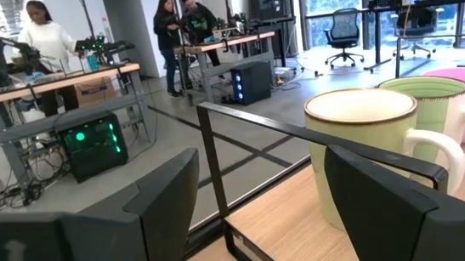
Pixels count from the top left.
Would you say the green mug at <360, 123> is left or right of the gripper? Right.
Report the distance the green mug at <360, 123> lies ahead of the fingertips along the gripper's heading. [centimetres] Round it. 10 centimetres.
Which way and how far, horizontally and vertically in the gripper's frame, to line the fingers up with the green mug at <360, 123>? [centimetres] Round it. Right 9 centimetres, down 3 centimetres.
